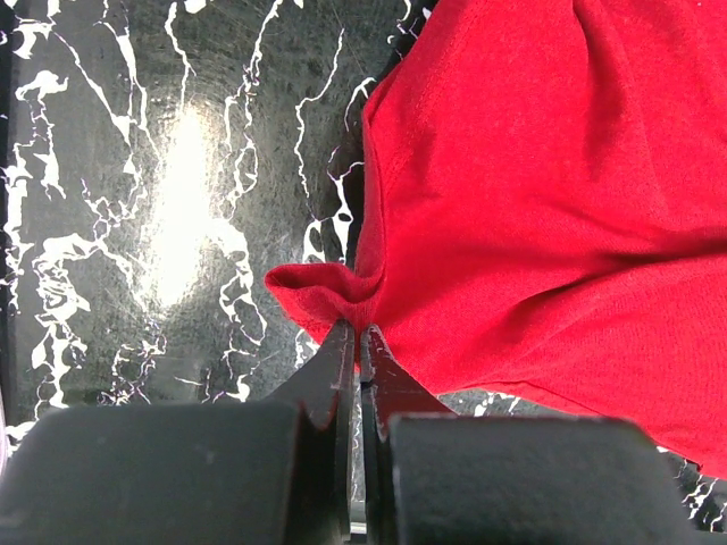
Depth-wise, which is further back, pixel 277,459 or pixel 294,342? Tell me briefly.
Of the pair pixel 277,459 and pixel 294,342, the one farther out is pixel 294,342.
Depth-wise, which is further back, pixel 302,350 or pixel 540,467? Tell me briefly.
Of the pair pixel 302,350 and pixel 540,467, the one farther out is pixel 302,350.
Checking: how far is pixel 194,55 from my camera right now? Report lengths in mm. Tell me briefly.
The camera sees pixel 194,55 at a depth of 203 millimetres.
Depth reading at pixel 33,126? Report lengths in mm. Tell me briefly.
The range from the camera to pixel 33,126 is 204 millimetres.
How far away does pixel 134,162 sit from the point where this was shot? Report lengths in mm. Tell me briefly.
Measured from the camera, pixel 134,162 is 216 millimetres away.
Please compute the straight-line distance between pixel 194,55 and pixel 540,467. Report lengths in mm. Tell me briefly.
The distance separating pixel 194,55 and pixel 540,467 is roughly 226 millimetres.
